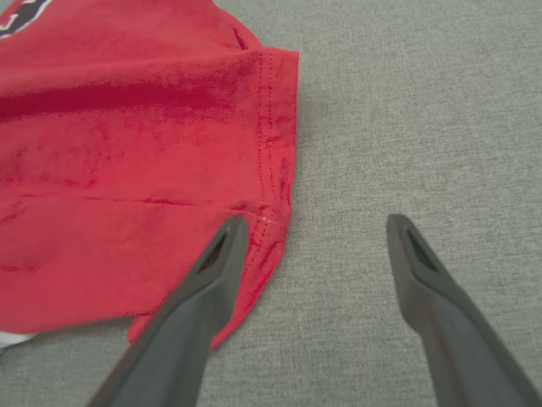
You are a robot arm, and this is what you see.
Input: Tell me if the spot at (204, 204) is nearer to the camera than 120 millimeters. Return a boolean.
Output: false
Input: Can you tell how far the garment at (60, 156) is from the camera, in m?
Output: 0.164 meters
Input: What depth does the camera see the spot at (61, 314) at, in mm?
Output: 148 millimeters
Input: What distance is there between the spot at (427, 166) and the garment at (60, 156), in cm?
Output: 16.8 centimeters
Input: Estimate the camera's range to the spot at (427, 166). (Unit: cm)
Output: 16.3 centimeters
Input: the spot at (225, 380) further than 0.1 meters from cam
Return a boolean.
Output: true
